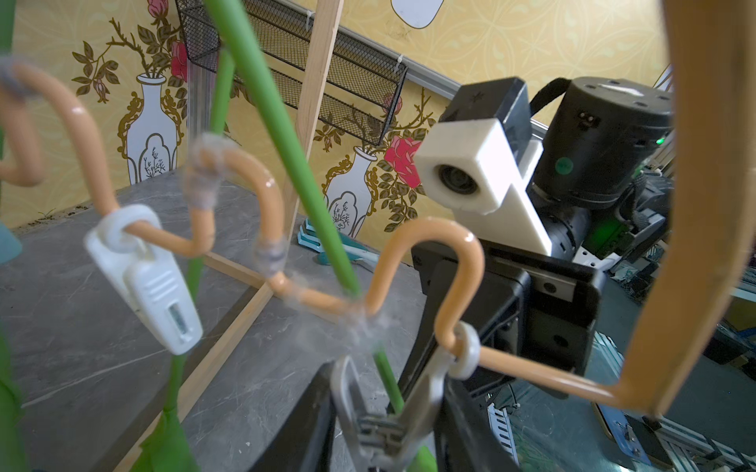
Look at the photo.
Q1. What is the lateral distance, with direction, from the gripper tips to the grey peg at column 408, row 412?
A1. Right by 0.9 cm.

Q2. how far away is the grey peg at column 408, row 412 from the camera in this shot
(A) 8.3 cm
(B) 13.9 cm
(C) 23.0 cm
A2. (A)

